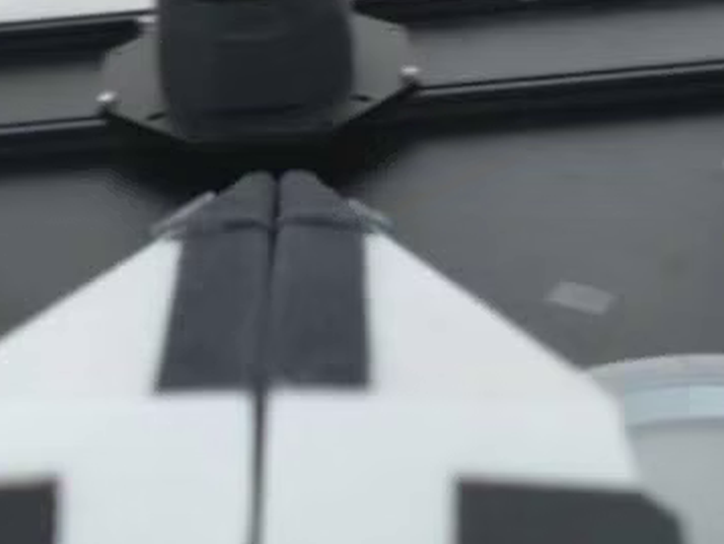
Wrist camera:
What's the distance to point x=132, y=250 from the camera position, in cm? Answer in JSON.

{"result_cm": 72.2}

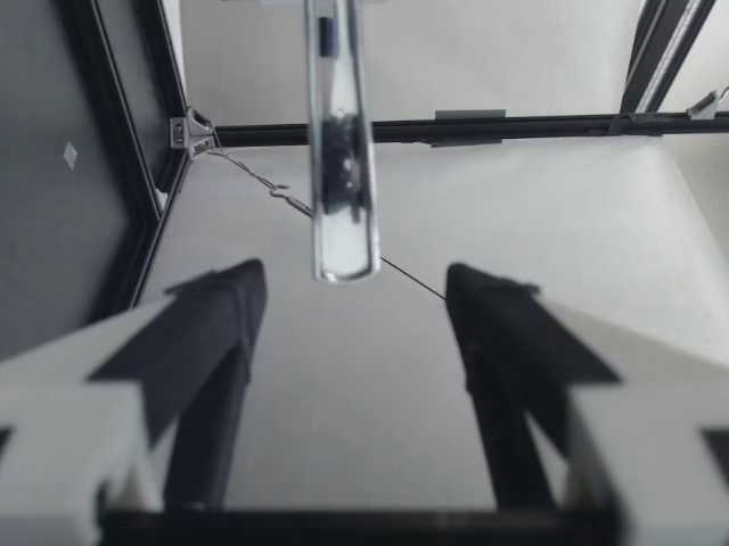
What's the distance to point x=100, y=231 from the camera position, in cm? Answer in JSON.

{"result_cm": 69.1}

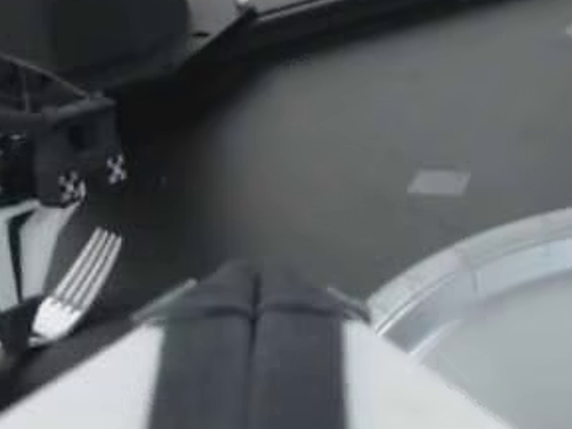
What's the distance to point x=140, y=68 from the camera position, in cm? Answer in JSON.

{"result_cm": 78.1}

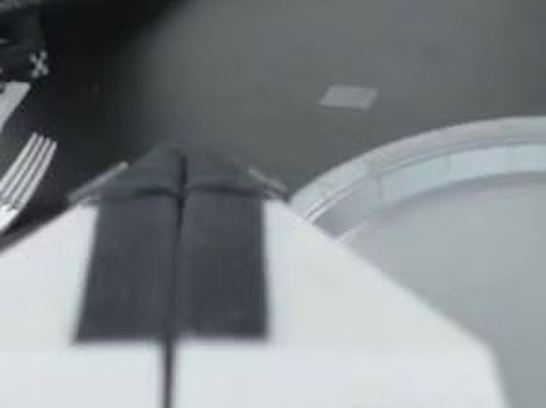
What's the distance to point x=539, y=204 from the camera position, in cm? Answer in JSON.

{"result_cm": 54.5}

